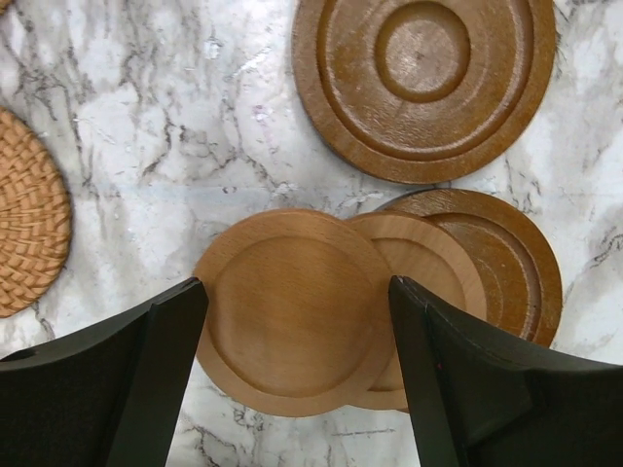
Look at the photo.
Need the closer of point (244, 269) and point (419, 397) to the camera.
point (419, 397)
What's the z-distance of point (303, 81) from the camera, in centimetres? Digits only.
15.8
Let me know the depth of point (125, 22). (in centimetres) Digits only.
16.2
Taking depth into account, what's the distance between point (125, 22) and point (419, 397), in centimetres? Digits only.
18.6
